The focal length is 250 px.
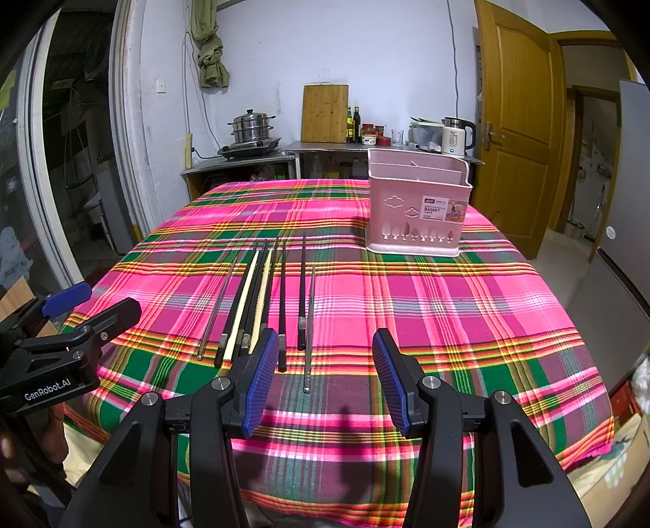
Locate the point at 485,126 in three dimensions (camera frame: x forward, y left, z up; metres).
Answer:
(1.100, -0.995, 0.904)

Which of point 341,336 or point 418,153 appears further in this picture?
point 418,153

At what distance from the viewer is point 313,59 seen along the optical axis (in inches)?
50.07

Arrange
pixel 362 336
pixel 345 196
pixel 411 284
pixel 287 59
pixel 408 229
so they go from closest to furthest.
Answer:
pixel 362 336 → pixel 411 284 → pixel 408 229 → pixel 345 196 → pixel 287 59

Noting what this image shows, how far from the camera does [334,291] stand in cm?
28.8

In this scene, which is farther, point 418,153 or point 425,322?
point 418,153

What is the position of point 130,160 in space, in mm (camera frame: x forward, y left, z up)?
(951, 1050, 611)

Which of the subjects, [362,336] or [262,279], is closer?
[362,336]

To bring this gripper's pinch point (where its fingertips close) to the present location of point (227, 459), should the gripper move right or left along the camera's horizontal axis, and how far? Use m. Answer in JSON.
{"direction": "left", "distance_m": 0.025}

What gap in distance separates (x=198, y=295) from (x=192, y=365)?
0.110 meters

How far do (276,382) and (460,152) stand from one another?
149.2 centimetres

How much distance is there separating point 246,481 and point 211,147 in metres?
1.976

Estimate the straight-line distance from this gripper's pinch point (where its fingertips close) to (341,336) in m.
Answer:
0.108

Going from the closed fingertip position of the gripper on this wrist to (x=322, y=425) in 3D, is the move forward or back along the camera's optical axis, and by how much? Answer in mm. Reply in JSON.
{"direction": "forward", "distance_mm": 32}

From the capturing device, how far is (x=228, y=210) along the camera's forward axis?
53.8 cm

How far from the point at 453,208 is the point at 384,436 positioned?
292mm

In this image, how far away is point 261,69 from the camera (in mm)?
1319

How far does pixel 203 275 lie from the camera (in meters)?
0.327

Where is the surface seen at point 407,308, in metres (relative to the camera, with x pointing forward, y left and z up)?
(0.260, -0.091, -0.039)

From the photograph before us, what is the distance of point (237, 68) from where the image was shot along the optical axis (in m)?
1.299

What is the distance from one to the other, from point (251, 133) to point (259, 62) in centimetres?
66.0

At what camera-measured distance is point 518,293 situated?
0.265 m

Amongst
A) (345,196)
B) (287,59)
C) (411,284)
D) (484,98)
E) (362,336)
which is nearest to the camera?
(362,336)

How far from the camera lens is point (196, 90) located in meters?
1.204

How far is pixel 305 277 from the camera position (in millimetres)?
316

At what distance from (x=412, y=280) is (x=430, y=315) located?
6.4 centimetres

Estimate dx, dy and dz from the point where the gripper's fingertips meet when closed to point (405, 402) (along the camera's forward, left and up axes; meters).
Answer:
(-0.061, -0.025, -0.004)
